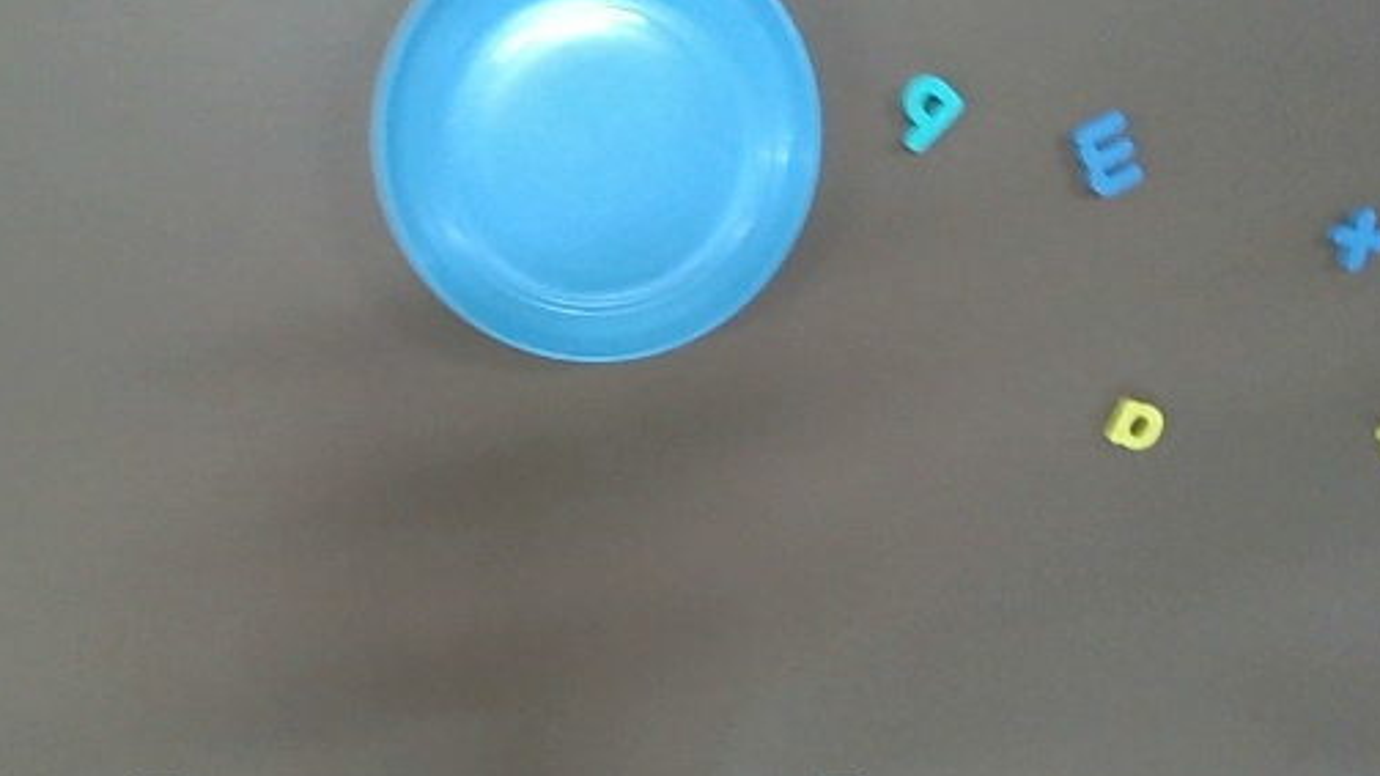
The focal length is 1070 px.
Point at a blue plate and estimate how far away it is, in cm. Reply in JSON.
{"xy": [599, 135], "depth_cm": 48.5}
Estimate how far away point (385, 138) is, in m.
0.461
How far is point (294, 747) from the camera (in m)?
0.583
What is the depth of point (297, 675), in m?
0.570
